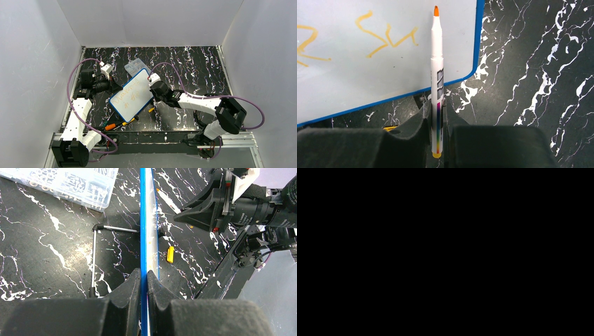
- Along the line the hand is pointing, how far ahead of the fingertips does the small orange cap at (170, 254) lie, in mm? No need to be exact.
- ~164 millimetres
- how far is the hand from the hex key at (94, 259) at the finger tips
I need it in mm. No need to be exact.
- ~192 millimetres
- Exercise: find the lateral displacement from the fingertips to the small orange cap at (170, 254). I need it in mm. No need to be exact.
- 65 millimetres to the right
